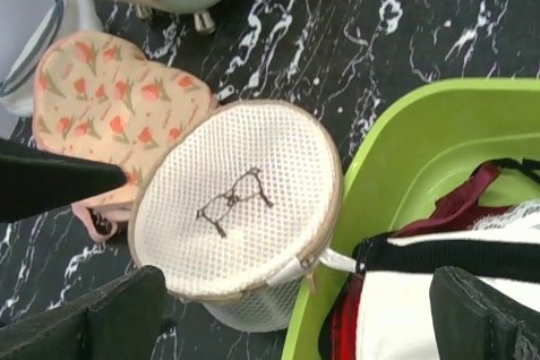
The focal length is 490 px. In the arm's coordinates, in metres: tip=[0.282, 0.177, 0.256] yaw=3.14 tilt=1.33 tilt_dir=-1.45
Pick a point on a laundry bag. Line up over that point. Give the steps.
Laundry bag: at (240, 193)
Where the gripper would land: (396, 332)
Error right in the image ~ -0.113 m
Error up in the image ~ 0.113 m
Image right, in the arm's axes = (cos(yaw), sin(yaw)) = (cos(3.14), sin(3.14)) = (-1.000, 0.002)
Image up, in the arm's axes = (-sin(yaw), cos(yaw)) = (-0.002, -1.000)
Move = error right * image right + error up * image up = -0.113 * (-1.000, 0.002) + 0.113 * (-0.002, -1.000) = (0.113, -0.113) m
Target = tip + move = (0.282, 0.177) + (0.113, -0.113) = (0.395, 0.064) m
Length of the move = sqrt(0.113**2 + (-0.113)**2) = 0.160 m
Lined up before moving (within 0.02 m)? 0.160 >= 0.02, so no
